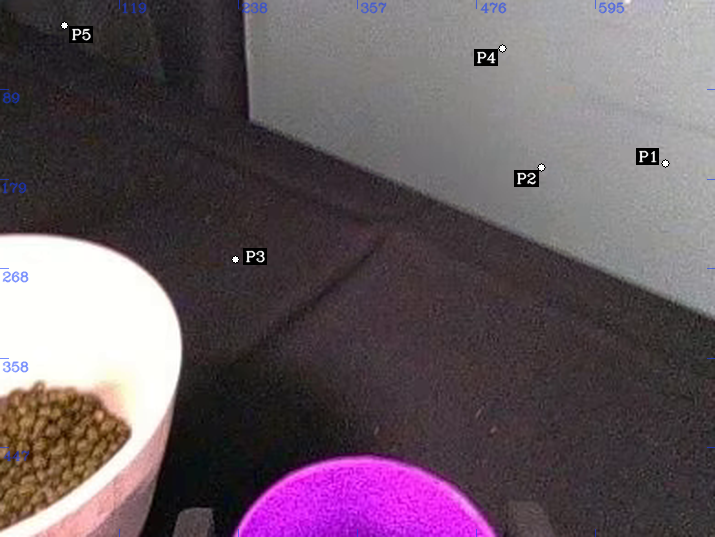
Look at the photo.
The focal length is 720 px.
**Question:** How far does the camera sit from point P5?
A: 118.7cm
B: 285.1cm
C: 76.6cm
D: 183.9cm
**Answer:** C

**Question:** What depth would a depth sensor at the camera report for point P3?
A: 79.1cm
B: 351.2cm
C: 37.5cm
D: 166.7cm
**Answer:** C

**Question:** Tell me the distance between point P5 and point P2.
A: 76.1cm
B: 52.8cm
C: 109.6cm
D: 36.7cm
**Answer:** B

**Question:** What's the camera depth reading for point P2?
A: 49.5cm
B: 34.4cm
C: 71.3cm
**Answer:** C

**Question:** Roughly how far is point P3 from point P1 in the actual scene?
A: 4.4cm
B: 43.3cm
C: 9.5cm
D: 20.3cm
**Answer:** B

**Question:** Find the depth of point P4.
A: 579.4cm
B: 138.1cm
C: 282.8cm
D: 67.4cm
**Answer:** D

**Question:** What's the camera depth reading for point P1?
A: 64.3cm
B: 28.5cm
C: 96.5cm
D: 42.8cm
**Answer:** A

